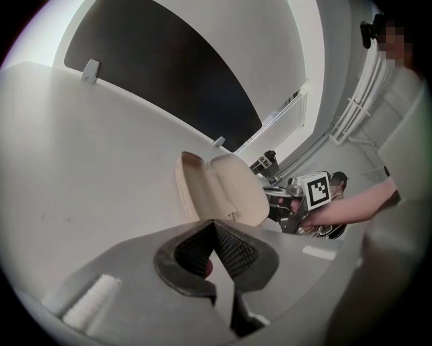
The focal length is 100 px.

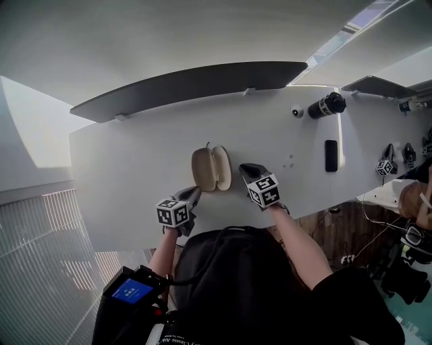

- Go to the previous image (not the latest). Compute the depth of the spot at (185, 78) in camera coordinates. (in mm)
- Around 227 millimetres.
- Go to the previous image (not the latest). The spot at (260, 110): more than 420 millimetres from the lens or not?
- Yes.
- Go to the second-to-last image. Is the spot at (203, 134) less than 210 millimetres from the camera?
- No.
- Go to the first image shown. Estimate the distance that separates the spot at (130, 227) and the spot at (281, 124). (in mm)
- It comes to 1359 millimetres.
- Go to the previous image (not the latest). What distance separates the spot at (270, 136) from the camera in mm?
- Approximately 1074 millimetres.
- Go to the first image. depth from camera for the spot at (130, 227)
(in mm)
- About 78 millimetres.
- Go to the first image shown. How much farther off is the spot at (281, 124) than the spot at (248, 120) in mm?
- It's 533 millimetres deeper.
